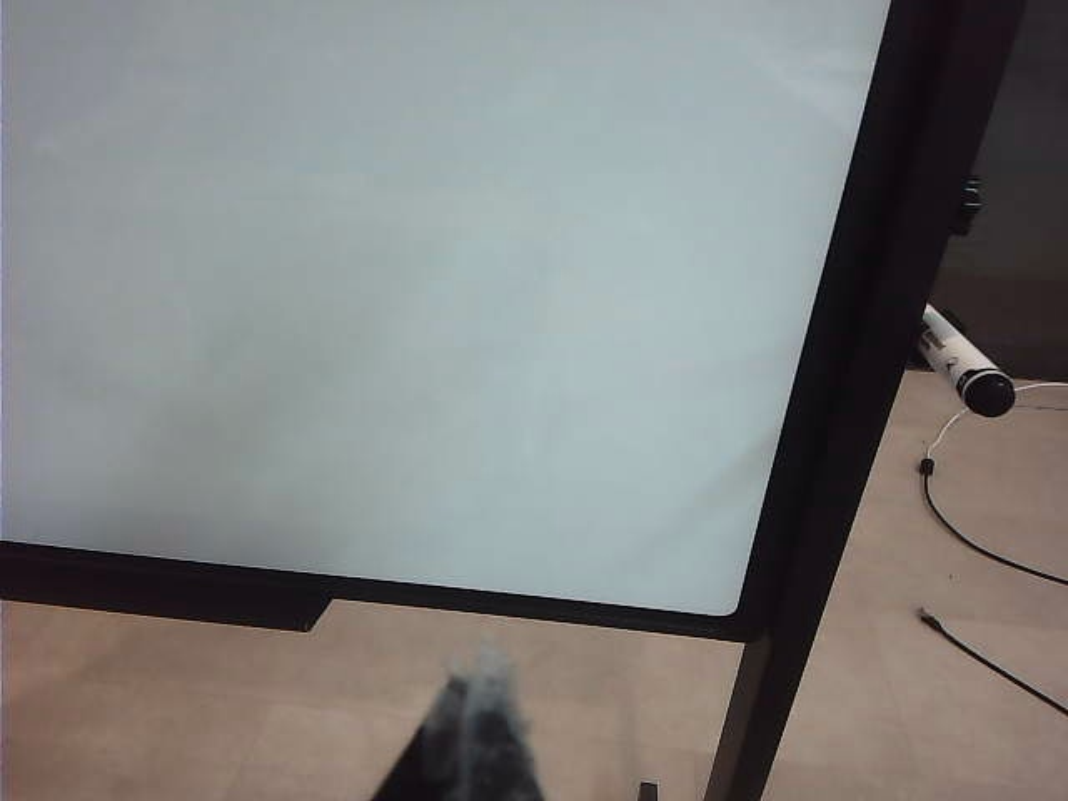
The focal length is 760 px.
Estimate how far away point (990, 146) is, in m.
1.759
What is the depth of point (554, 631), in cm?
122.2
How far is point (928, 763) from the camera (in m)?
1.054
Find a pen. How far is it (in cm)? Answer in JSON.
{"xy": [963, 361], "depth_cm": 26.1}
